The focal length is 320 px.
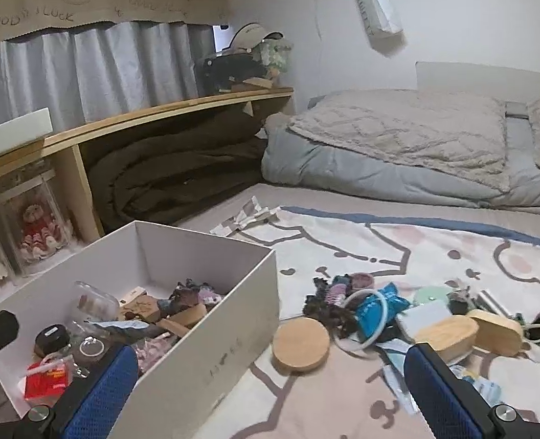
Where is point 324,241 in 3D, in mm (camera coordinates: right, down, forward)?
(106, 43, 611)

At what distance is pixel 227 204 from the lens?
89.9 centimetres

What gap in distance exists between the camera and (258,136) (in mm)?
1044

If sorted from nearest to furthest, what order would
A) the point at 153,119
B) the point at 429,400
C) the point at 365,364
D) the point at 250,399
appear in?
the point at 429,400 < the point at 250,399 < the point at 365,364 < the point at 153,119

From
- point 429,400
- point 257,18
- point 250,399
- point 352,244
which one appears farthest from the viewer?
point 257,18

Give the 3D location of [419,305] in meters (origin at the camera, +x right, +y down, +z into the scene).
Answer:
(0.186, 0.103, 0.350)

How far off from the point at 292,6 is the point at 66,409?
5.013 feet

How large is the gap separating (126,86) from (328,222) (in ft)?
2.837

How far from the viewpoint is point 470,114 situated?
82.4 centimetres

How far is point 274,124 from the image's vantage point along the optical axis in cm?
103.7

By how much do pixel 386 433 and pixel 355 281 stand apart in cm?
23.9

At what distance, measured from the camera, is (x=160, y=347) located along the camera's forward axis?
0.935ft

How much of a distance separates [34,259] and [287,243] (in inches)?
23.46

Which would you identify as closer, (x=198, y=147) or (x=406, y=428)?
(x=406, y=428)

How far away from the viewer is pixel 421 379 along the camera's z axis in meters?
0.086

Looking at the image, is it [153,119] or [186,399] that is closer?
[186,399]

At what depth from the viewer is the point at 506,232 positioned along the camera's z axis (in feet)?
1.598

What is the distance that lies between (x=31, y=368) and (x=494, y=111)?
129.5 centimetres

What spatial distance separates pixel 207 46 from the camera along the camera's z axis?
1337mm

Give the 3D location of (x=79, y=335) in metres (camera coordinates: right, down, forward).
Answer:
(-0.232, 0.133, 0.313)

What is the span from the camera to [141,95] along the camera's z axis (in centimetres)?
103.4

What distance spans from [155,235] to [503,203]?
2.736ft

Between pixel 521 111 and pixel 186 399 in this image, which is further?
pixel 521 111
